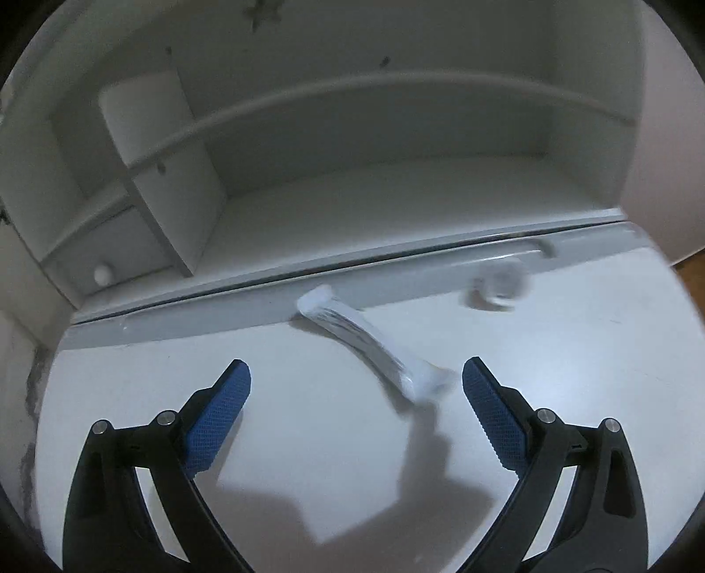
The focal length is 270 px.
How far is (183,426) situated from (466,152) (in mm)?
361

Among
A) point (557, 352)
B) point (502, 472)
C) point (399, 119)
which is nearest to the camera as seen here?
point (502, 472)

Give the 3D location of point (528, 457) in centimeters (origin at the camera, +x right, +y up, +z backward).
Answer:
(5.2, -5.0, -5.4)

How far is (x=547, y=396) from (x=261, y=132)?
0.370m

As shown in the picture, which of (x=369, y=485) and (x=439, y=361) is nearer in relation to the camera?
(x=369, y=485)

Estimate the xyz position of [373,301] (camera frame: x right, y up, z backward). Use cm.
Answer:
(1.9, -1.3, -21.9)

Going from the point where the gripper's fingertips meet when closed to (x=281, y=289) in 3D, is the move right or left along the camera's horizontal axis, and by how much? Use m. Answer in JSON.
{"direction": "left", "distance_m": 0.062}

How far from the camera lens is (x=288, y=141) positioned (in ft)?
0.905

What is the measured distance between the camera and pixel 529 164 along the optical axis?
0.911 ft

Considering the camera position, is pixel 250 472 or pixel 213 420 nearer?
pixel 213 420

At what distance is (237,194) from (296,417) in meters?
0.282

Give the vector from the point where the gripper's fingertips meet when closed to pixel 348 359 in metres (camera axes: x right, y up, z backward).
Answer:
(-0.001, -0.018, -0.057)

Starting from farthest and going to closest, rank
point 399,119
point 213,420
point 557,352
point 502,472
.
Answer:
point 399,119 > point 557,352 > point 502,472 > point 213,420

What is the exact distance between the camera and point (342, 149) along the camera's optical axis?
28.6cm

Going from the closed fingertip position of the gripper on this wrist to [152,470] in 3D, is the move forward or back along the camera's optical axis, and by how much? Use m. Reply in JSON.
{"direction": "back", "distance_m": 0.090}

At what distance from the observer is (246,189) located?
31.5 cm

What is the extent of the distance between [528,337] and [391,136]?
0.252 metres

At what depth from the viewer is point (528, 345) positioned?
0.562ft

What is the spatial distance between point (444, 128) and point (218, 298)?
309 mm

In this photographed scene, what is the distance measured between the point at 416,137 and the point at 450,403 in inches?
10.88

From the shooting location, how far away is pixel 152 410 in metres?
0.162

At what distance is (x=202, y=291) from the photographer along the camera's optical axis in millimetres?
241

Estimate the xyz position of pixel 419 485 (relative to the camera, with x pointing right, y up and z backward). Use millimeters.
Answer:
(40, -115, -120)

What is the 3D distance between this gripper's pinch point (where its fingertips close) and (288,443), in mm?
77

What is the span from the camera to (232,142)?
10.55 inches

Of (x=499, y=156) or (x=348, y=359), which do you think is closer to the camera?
(x=348, y=359)

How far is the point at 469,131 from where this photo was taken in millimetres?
265
